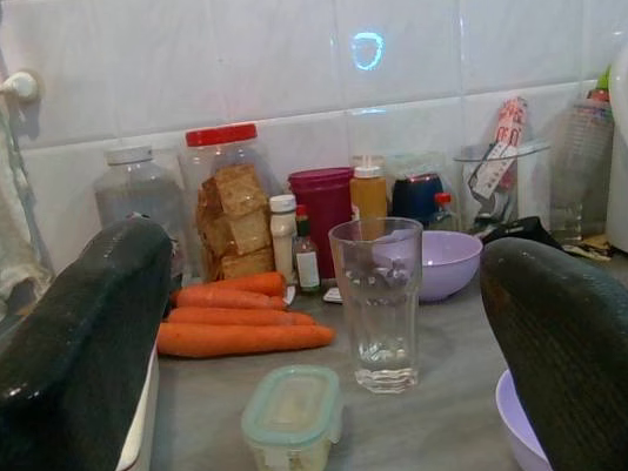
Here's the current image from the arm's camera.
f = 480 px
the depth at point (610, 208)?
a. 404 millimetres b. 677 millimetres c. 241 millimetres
b
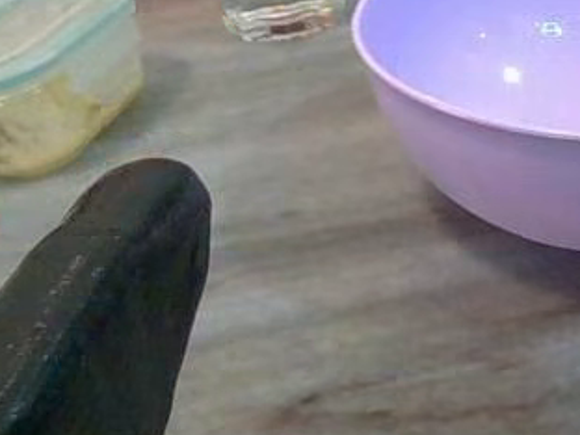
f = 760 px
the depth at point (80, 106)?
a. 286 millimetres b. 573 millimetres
a
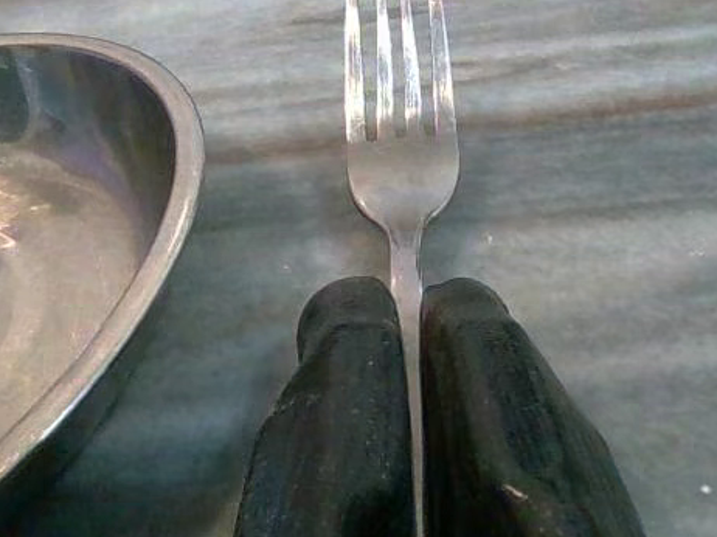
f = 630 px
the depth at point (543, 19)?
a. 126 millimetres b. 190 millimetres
b
